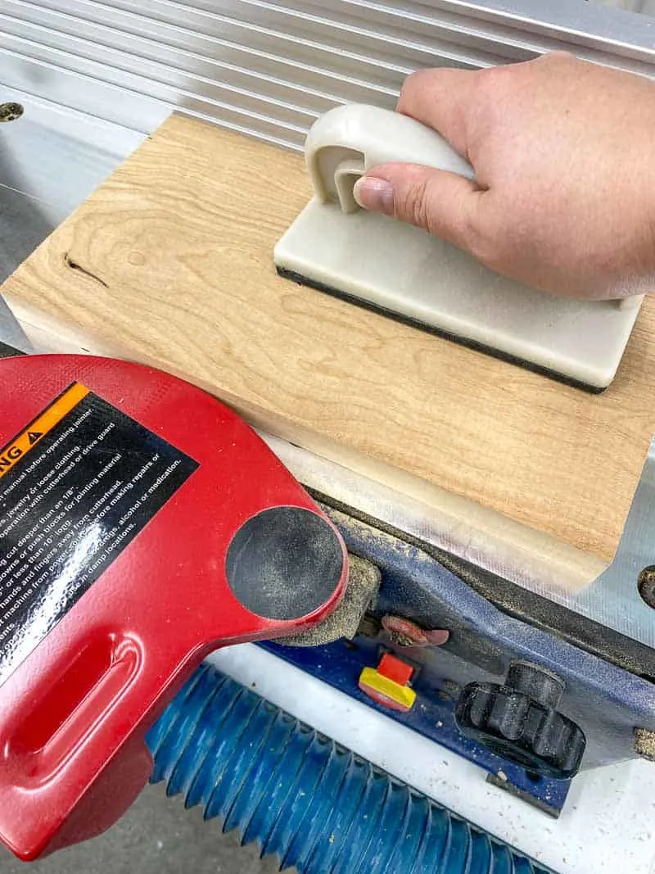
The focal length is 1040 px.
Depth reading at the black adjustment knob at (523, 721) in millimetres?
421 millimeters

Which of these is closer to the viewer: pixel (270, 84) or the white push block at (434, 262)?
The white push block at (434, 262)

From this vantage point, how far off is the push block handle at (369, 149) in millimetres?
411 millimeters

Tell me the distance from the viewpoint to pixel (17, 560). Measure in millimetres.
422 millimeters

